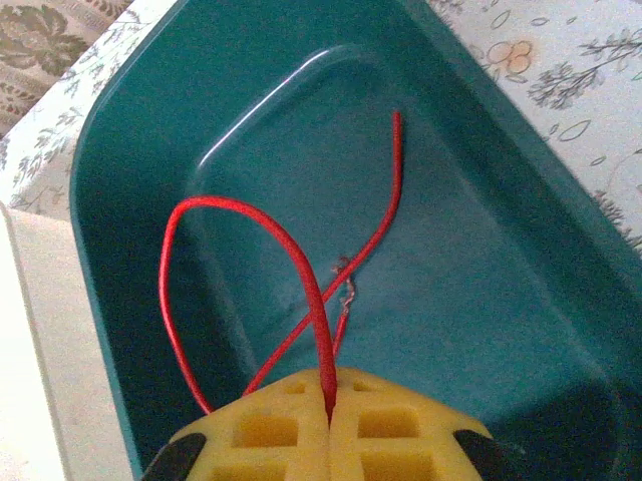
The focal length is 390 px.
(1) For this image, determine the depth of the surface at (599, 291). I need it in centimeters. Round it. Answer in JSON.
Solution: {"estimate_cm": 10}
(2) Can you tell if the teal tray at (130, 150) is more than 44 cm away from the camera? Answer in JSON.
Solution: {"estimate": false}
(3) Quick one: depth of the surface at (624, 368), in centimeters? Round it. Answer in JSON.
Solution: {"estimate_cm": 12}
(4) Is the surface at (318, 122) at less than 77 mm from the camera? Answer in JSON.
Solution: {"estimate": false}
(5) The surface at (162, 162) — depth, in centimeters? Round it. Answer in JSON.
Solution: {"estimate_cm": 20}
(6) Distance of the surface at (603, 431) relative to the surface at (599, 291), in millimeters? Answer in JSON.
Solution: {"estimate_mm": 61}
